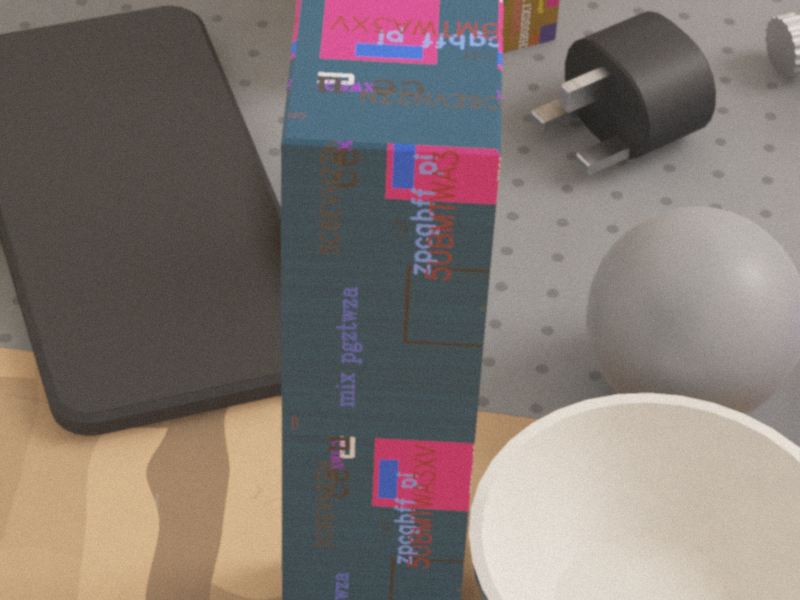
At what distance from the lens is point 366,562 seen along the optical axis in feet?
1.620

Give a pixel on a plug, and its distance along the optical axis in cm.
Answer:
(632,90), 65.7 cm

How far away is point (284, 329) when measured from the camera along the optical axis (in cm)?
44.2

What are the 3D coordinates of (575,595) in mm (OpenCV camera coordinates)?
(43, 72, 561)

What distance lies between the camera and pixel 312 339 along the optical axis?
1.457 ft

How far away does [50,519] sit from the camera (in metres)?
0.577

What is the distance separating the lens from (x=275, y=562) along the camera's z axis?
0.570 m

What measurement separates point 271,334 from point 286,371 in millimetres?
162

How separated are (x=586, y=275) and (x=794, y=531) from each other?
0.376 feet

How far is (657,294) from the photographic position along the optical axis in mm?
570

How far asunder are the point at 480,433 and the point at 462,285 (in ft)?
0.572

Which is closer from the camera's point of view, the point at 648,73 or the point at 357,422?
the point at 357,422

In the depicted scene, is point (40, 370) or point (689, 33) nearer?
point (40, 370)

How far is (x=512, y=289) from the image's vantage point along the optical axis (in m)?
0.639

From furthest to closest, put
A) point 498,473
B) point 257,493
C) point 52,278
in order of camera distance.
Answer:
1. point 52,278
2. point 257,493
3. point 498,473

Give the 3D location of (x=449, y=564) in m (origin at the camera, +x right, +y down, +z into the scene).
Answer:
(0.011, 0.057, 0.493)

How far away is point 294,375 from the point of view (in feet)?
1.482

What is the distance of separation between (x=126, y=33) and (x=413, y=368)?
0.280 m
